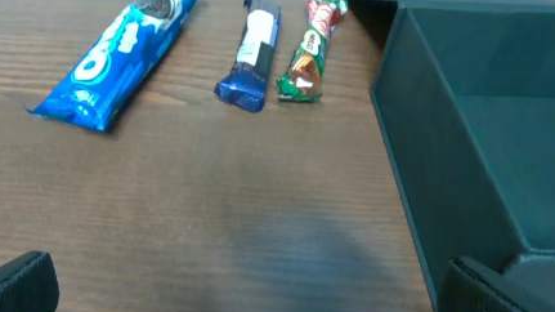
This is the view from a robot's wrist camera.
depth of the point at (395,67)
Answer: Around 0.291m.
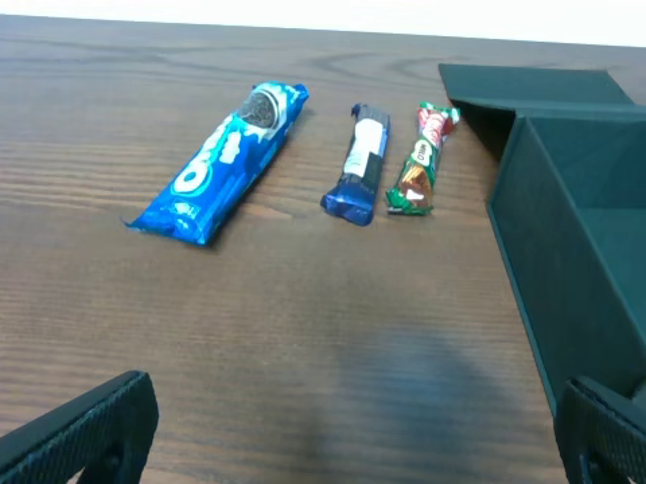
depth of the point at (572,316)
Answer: Around 0.206m.
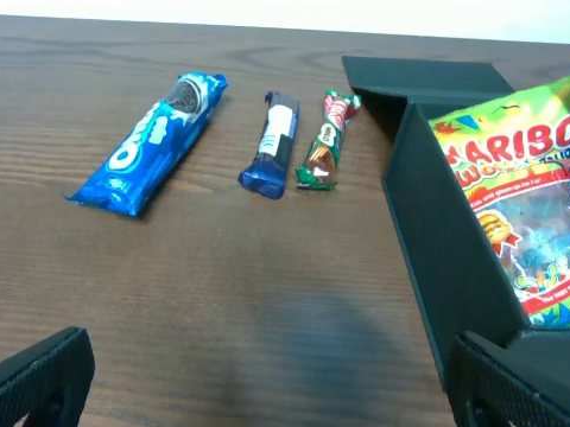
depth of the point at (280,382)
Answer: Around 0.217m.
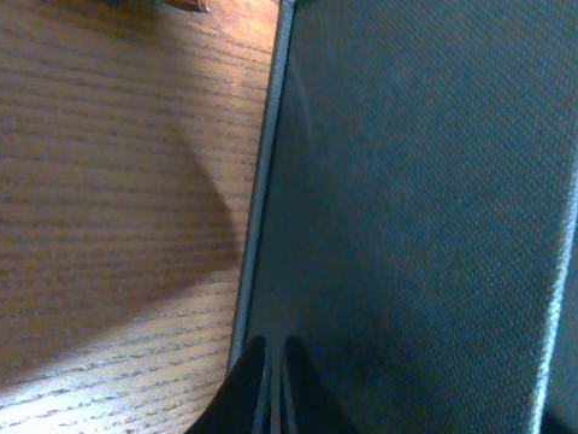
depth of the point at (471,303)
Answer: Around 0.065m.
